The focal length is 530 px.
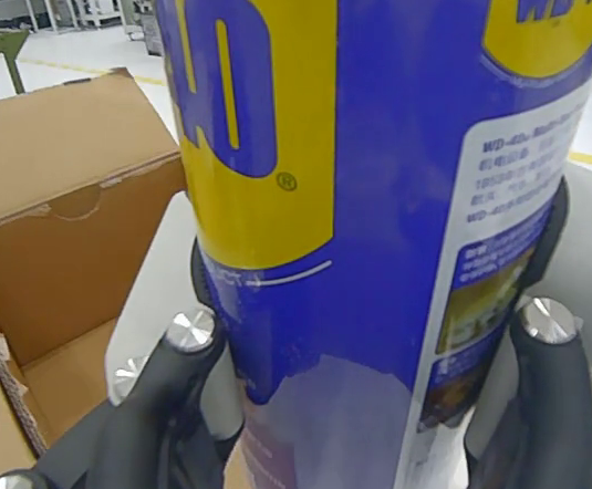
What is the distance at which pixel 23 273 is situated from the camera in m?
0.515

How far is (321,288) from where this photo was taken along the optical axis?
0.073 metres

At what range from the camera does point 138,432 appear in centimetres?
7.9

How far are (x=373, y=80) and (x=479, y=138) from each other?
0.014 m

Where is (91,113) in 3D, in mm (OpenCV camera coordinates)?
(-214, -135, 557)

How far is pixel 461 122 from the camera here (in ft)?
0.181

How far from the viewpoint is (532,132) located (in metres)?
0.058

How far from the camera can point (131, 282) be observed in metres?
0.586

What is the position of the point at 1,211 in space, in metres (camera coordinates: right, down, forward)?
(-0.264, -0.029, 0.491)

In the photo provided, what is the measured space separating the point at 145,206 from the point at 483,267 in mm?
526

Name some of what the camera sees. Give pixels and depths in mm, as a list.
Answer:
- spray can (385, 75): 53 mm

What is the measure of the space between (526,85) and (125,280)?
568 millimetres

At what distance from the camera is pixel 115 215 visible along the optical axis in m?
0.546

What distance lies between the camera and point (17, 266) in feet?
1.669
